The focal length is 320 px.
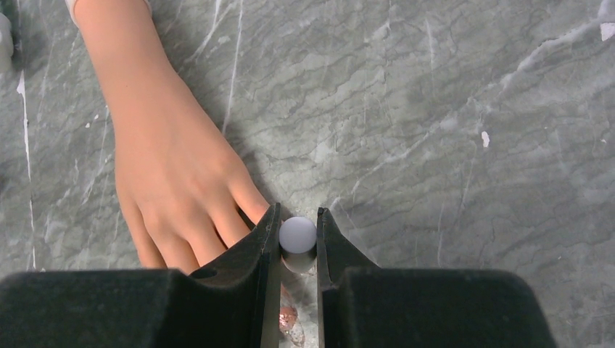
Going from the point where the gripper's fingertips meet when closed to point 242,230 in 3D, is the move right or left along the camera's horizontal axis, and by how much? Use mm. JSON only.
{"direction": "left", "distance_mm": 35}

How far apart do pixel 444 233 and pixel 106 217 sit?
9.14 inches

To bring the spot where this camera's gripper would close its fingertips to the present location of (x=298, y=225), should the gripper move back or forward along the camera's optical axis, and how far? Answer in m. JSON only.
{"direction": "back", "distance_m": 0.025}

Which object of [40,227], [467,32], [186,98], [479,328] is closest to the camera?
[479,328]

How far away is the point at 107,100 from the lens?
7.52 inches

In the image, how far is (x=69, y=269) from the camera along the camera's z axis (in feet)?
0.782

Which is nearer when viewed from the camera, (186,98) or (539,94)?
(539,94)

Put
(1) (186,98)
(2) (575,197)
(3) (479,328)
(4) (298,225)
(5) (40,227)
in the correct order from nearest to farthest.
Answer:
(3) (479,328)
(4) (298,225)
(2) (575,197)
(1) (186,98)
(5) (40,227)

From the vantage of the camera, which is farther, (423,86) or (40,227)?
(40,227)

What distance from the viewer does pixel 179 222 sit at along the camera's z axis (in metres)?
0.176

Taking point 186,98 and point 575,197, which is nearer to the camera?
point 575,197

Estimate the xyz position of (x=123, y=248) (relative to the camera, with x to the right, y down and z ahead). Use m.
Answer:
(-0.137, 0.055, 0.225)

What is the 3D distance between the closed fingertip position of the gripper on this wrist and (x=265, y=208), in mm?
39

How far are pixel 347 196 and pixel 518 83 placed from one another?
10.6 centimetres

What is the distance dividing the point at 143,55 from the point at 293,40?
0.092m

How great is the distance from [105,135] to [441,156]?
240mm

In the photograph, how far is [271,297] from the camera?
3.75 inches

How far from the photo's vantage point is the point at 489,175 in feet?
0.524

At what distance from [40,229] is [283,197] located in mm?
214

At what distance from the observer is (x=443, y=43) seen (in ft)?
0.564

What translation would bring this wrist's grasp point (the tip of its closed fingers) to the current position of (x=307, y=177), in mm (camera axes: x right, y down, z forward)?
(3, -16, 39)

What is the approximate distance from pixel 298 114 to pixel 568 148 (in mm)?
141

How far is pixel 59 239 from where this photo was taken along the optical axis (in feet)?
0.802

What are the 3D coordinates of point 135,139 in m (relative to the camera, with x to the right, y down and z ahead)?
(-0.103, -0.019, 0.180)

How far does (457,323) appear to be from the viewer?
3.1 cm

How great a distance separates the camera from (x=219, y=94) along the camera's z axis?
212 millimetres

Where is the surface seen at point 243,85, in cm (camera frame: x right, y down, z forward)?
(-4.6, -5.8, 20.7)
